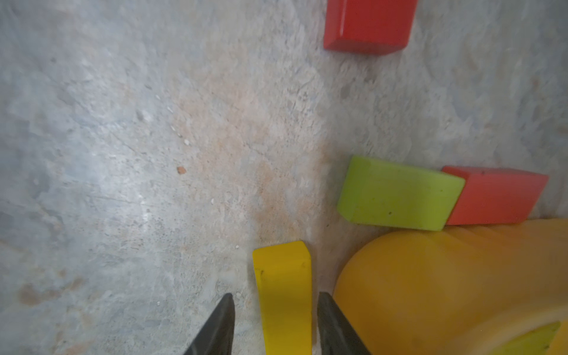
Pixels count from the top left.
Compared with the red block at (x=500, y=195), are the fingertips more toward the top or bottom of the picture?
Bottom.
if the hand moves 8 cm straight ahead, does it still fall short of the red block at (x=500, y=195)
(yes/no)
No.
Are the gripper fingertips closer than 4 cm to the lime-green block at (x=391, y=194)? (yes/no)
No.
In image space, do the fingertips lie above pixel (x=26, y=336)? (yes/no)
Yes.
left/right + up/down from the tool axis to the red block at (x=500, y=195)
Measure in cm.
Right: 12.8 cm, up: 3.3 cm.
